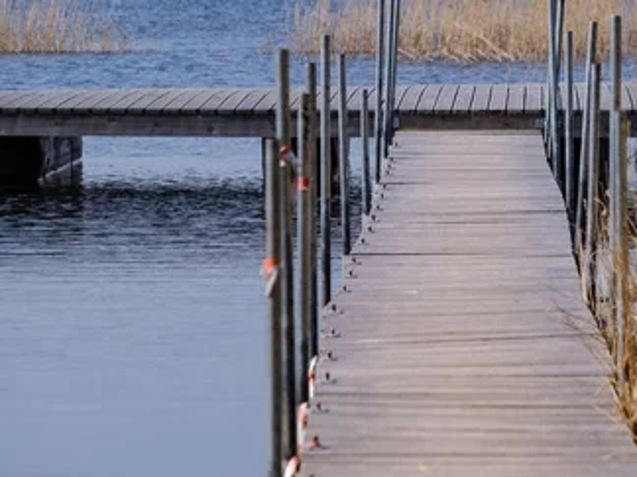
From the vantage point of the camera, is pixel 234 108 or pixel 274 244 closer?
pixel 274 244

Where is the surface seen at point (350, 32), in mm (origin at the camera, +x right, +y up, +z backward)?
(405, 2577, -46535)

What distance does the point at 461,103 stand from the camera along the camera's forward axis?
2640cm

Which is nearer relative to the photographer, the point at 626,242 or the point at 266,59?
the point at 626,242

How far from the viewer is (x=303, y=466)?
10.4 m

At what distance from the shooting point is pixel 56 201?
28.4m

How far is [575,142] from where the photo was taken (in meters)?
26.2

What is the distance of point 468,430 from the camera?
11.1 metres

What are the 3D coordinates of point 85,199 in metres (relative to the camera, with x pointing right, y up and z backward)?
(-1.78, 0.30, -28.61)

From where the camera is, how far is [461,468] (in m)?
10.4

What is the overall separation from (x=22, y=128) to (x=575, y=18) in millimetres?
11808

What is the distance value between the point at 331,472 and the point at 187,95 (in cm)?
1859

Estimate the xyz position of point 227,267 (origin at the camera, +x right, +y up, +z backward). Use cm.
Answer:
(-55, -18, -2241)

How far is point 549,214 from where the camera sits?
60.5 ft

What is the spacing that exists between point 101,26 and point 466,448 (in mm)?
45306

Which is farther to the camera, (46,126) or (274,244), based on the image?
(46,126)

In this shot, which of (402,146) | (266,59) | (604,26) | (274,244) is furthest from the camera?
(266,59)

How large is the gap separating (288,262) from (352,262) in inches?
222

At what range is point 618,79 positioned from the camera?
12.8 m

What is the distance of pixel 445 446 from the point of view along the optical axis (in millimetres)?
10777

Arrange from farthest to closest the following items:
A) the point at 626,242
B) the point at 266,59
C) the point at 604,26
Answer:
the point at 266,59
the point at 604,26
the point at 626,242

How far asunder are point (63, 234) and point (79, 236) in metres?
0.20

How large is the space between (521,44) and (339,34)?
4158 mm
